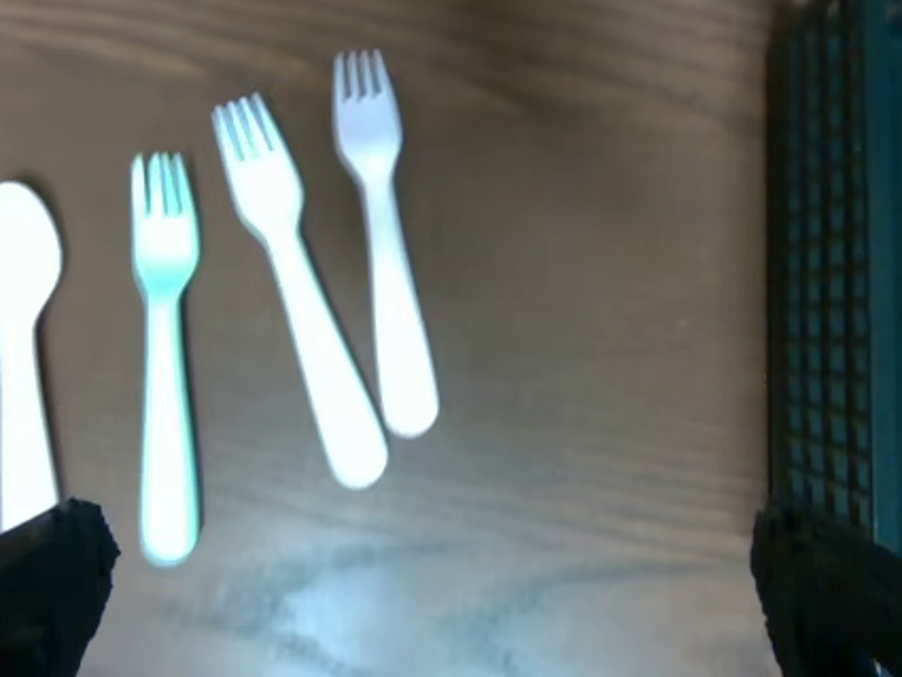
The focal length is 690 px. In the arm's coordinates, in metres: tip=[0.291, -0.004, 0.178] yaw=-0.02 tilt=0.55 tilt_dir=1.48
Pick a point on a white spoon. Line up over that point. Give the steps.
White spoon: pixel (13, 338)
Going straight down, the gripper lands at: (404, 422)
Gap right in the picture ≈ -0.158 m
Gap up in the picture ≈ 0.032 m
Picture right, in the arm's axes = (cos(yaw), sin(yaw)) = (cos(-0.02), sin(-0.02)) = (1.000, -0.020)
Picture up, in the arm's axes = (-sin(yaw), cos(yaw)) = (0.020, 1.000)
Move = gap right × picture right + gap up × picture up = -0.158 × (1.000, -0.020) + 0.032 × (0.020, 1.000) = (-0.157, 0.035) m
Goal = tip + move = (0.291, -0.004) + (-0.157, 0.035) = (0.134, 0.031) m
Distance to move = √((-0.157)² + 0.035²) = 0.161 m
Lined up to begin with (within 0.02 m)? 0.161 ≥ 0.02, so no
